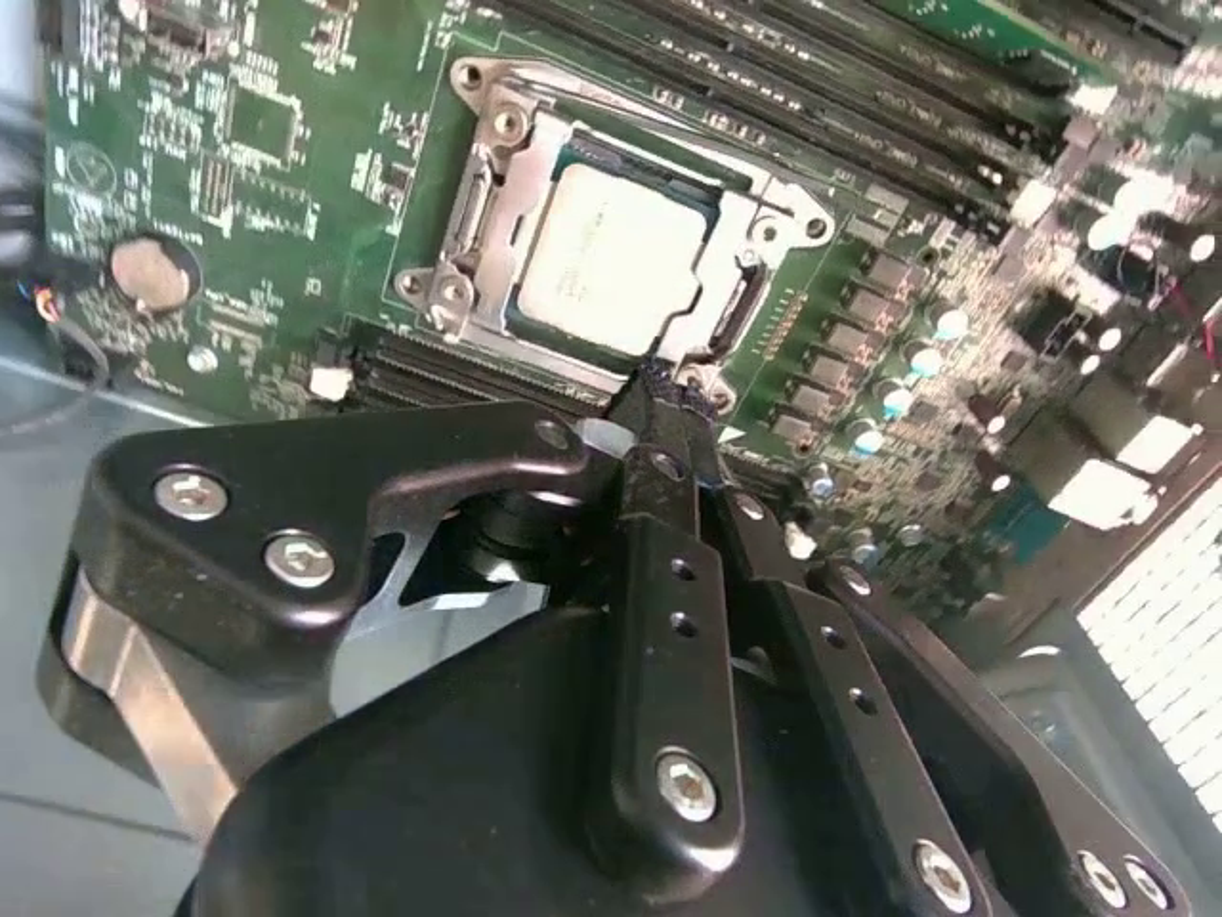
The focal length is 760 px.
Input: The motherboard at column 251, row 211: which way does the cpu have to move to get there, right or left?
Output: left
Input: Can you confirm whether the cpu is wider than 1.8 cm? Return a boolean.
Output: true
